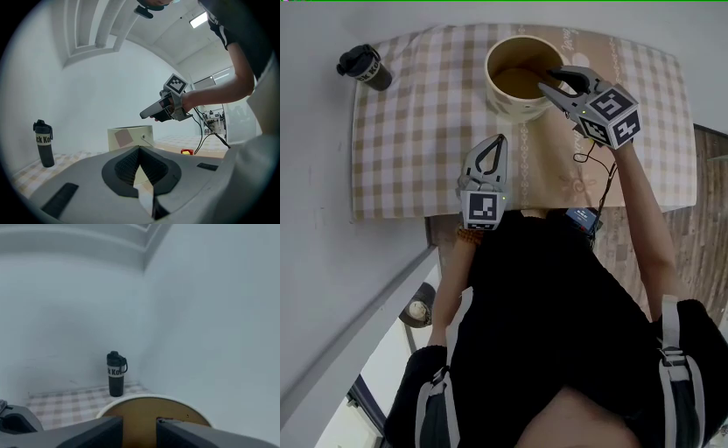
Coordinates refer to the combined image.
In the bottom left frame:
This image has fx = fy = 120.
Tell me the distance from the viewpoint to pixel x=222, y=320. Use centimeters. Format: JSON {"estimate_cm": 33.5}
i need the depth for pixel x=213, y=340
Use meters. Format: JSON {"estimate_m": 0.358}
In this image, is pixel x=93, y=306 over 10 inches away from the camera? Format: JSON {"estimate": true}
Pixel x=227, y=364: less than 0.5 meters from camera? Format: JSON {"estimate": true}
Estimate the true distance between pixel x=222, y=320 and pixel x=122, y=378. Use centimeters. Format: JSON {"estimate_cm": 47.0}
